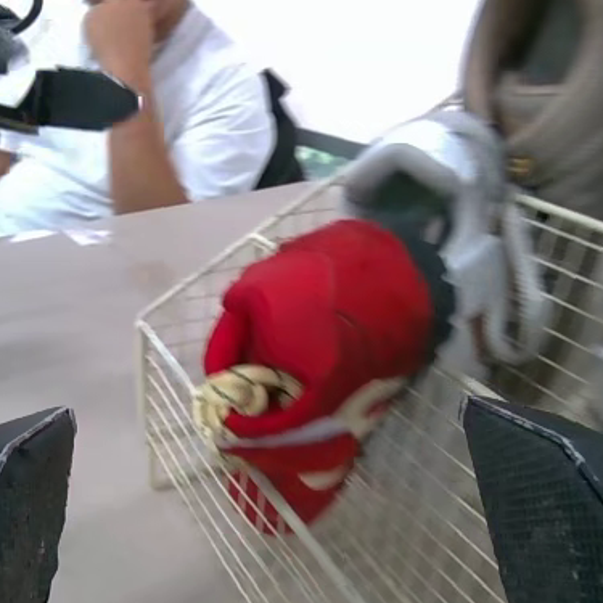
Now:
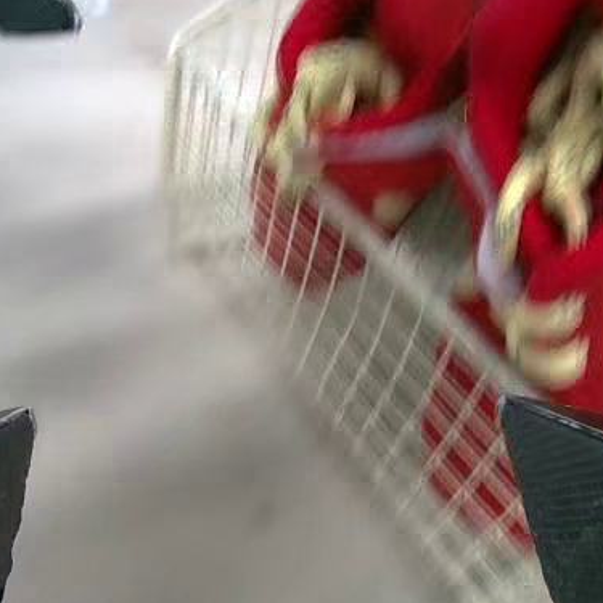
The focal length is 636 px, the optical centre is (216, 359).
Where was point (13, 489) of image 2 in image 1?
on the gripper
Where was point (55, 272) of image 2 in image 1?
hidden
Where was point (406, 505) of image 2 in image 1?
out of view
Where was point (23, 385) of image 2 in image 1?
out of view
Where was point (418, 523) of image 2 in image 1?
out of view
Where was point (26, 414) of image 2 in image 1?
on the gripper
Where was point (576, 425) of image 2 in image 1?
on the gripper
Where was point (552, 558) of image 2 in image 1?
on the gripper
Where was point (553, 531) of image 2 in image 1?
on the gripper
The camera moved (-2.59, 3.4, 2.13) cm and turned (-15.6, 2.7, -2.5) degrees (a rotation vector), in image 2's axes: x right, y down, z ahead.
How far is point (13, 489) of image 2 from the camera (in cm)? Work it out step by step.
In image 1: it moves with the camera, so can't triangulate
Estimated depth: about 9.2 cm
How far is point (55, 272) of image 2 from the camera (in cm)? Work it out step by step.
In image 1: hidden, so can't triangulate
Estimated depth: about 29.9 cm
